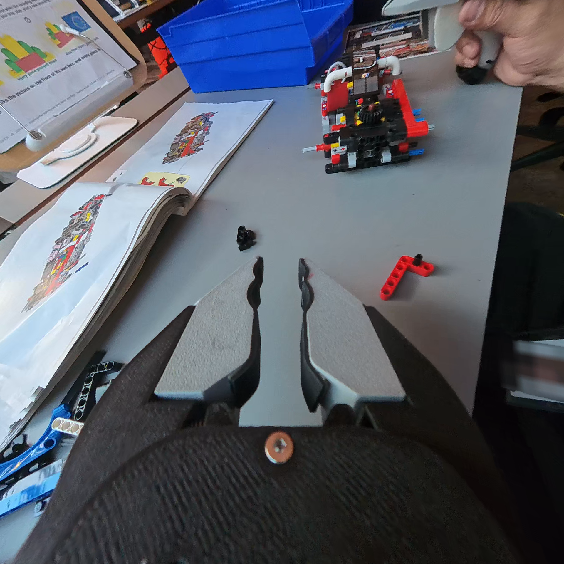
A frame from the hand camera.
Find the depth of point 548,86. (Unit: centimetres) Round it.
26 cm
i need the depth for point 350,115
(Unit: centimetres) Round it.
22 cm
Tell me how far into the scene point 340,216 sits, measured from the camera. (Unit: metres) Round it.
0.23 m
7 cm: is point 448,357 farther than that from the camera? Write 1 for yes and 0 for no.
1
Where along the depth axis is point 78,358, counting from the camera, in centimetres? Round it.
21 cm
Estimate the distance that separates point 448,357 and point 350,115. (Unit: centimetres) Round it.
22 cm
